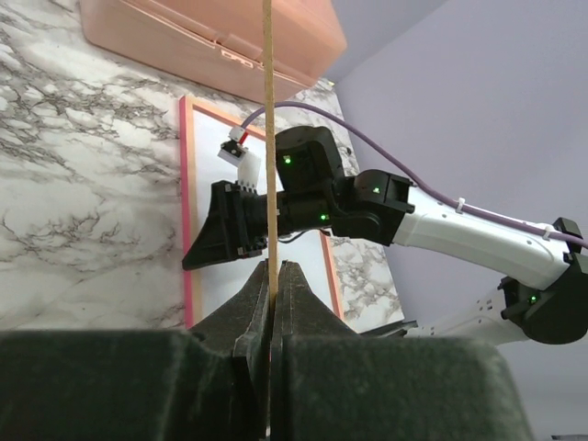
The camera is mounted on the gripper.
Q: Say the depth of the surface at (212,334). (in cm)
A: 7.4 centimetres
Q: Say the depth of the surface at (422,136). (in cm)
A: 93.2 centimetres
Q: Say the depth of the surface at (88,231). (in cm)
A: 43.2 centimetres
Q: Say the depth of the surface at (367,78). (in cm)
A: 105.2 centimetres
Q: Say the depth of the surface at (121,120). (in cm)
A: 52.0 centimetres
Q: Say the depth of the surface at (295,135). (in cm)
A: 40.1 centimetres
